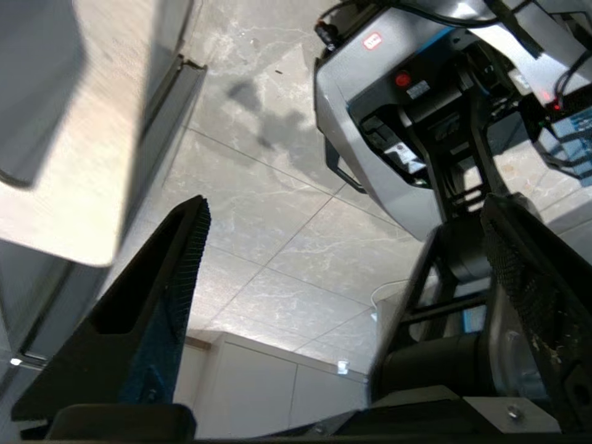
Query: Which object, pixel [66, 219] or pixel [572, 73], has more distance to the camera?
A: pixel [66, 219]
B: pixel [572, 73]
Result: B: pixel [572, 73]
Query: Which object, pixel [431, 147] or pixel [110, 205], has more distance to the camera?
A: pixel [110, 205]
B: pixel [431, 147]
Result: B: pixel [431, 147]
Query: Which object, pixel [389, 153] or pixel [338, 53], has more distance to the camera?
A: pixel [389, 153]
B: pixel [338, 53]
Result: A: pixel [389, 153]
Query: I want to know how far pixel [81, 140] is from the camera.
A: 133 millimetres
B: 61 millimetres
Result: A: 133 millimetres
